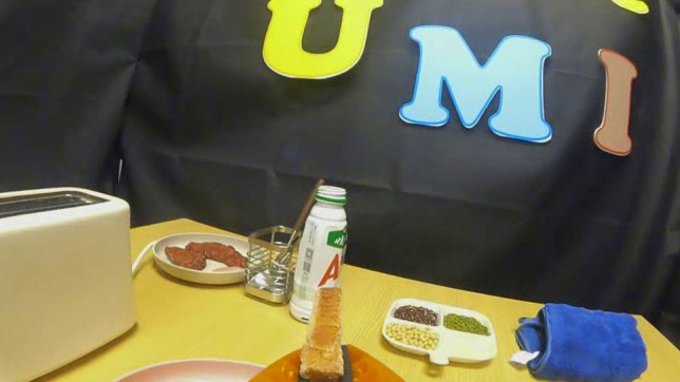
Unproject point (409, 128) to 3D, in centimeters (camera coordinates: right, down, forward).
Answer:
(15.6, -16.4, 76.2)

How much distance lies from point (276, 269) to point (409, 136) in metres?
0.46

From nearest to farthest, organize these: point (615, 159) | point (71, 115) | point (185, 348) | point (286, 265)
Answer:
1. point (185, 348)
2. point (286, 265)
3. point (615, 159)
4. point (71, 115)

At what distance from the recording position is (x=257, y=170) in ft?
2.85

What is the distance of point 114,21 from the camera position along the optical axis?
32.33 inches

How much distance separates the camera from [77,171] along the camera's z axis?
0.86 meters

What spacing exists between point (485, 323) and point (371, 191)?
43.1 cm

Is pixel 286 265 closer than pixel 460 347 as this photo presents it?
No

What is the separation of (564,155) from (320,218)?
59.8cm

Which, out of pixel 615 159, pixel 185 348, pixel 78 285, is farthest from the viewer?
pixel 615 159

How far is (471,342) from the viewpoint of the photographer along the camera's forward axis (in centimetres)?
39.0

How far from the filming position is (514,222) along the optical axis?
2.285 feet

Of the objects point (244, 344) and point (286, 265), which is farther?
point (286, 265)

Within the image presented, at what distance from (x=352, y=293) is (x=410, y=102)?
0.50 metres

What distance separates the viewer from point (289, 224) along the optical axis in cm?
84.5

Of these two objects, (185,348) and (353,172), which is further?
(353,172)

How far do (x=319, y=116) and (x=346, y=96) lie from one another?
8.7cm

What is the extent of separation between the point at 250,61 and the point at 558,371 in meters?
1.01

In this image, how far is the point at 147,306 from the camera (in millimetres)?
398

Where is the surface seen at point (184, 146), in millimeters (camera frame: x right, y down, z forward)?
(-451, -156, 931)

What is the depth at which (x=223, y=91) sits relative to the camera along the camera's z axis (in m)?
0.89

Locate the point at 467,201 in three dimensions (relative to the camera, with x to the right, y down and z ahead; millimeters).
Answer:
(280, 22, 725)

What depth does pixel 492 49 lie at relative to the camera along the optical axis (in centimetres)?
70.4
